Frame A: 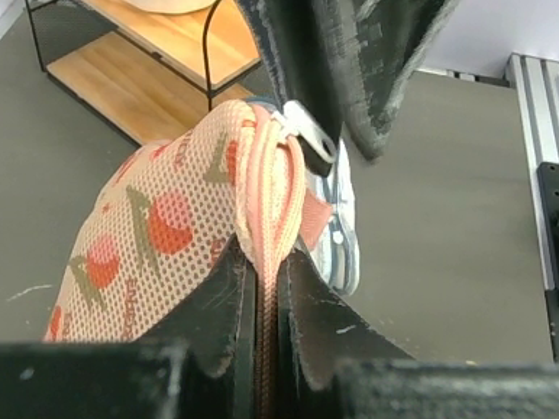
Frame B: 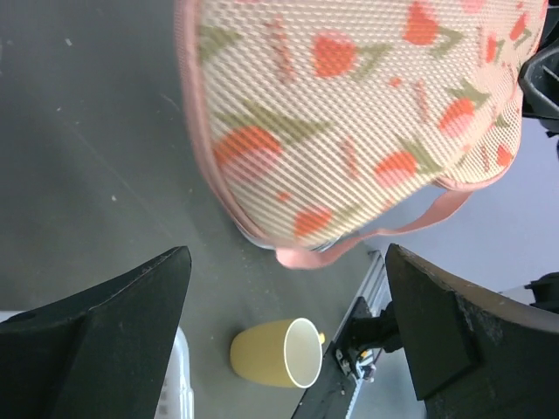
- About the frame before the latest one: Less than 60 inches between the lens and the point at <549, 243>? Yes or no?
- Yes.
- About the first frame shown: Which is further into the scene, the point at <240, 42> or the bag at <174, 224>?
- The point at <240, 42>.
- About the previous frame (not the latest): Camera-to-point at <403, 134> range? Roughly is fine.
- 28 inches.
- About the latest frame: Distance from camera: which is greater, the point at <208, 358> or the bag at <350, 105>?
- The point at <208, 358>.
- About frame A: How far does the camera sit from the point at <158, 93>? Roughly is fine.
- 27 inches.
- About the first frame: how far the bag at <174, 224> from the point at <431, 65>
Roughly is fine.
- 30 inches.
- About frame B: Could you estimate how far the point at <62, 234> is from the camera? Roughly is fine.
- 13 inches.
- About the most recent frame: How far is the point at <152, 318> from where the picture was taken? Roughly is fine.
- 4 inches.
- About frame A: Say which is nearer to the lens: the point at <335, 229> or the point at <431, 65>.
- The point at <335, 229>.
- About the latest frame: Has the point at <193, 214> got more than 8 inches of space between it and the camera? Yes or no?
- Yes.
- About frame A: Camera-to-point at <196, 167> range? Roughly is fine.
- 7 inches.
